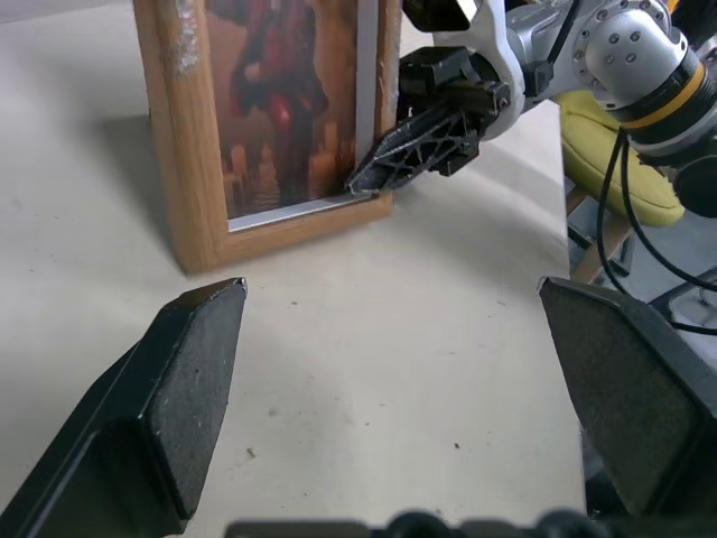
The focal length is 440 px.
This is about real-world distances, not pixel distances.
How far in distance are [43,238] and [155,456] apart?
0.541 feet

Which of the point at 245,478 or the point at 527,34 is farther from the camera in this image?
the point at 527,34

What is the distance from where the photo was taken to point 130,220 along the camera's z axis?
0.205 metres

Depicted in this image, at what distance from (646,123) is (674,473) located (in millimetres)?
286

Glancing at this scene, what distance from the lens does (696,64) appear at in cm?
25.7

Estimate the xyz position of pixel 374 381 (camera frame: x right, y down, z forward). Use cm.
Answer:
(0.7, 4.8, 19.2)

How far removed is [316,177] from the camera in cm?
22.5

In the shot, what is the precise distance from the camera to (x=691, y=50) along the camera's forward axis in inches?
10.12

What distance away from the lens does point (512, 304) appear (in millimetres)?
264

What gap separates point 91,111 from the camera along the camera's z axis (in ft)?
0.801

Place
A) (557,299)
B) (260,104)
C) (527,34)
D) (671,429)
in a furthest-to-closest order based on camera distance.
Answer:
(527,34), (260,104), (557,299), (671,429)

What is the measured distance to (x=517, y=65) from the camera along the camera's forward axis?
0.236 meters

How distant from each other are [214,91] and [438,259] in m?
0.153

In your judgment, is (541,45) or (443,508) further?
(541,45)

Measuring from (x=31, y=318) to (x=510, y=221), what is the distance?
0.965 ft

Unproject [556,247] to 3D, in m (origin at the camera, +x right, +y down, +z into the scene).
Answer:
(0.148, -0.018, 0.331)

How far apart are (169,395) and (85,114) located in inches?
9.42

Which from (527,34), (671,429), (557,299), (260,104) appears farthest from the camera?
(527,34)

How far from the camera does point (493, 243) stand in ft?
0.983

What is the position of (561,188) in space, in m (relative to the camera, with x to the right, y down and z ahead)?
(0.191, -0.077, 0.412)

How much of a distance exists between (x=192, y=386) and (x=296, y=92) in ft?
0.534

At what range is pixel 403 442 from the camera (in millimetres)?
177
